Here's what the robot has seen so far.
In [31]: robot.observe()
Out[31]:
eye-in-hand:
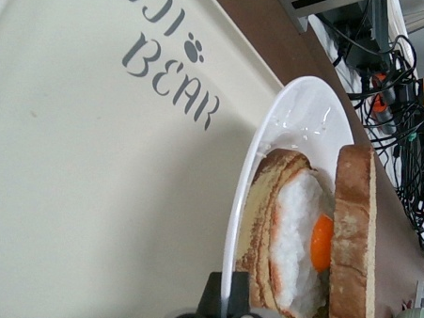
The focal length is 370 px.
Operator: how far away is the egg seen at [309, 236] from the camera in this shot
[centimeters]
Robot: 20.5 centimeters
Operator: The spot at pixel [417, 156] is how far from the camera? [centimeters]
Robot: 97.1 centimeters
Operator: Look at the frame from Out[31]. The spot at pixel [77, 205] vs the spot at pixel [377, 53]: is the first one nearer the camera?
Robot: Yes
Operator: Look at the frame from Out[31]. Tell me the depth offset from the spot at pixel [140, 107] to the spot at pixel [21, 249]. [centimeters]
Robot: -5.5 centimeters
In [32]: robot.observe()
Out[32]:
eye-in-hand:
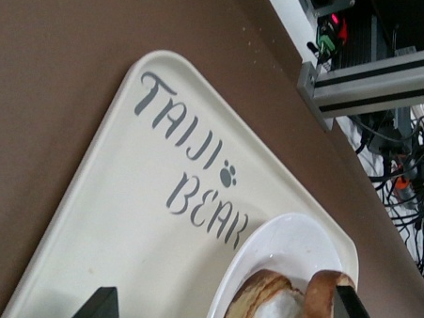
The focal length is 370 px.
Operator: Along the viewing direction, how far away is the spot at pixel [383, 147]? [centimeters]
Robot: 58.1 centimeters
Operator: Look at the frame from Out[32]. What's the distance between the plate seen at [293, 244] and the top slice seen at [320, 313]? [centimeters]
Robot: 6.8 centimeters
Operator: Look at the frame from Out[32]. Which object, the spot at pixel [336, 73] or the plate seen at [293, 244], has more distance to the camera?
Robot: The spot at pixel [336, 73]
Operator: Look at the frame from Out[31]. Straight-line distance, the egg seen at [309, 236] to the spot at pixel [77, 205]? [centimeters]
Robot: 12.4 centimeters
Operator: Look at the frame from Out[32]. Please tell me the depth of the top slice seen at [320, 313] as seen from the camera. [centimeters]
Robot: 22.4 centimeters
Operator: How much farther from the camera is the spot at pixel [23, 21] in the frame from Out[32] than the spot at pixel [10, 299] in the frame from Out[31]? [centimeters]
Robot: 2.3 centimeters
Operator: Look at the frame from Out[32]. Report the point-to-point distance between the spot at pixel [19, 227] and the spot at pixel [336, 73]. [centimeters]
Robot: 33.7 centimeters
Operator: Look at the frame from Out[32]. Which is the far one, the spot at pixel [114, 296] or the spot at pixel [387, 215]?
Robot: The spot at pixel [387, 215]
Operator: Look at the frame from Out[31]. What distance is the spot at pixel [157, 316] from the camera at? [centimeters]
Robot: 20.2 centimeters
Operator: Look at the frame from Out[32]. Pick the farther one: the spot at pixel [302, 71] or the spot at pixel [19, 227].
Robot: The spot at pixel [302, 71]
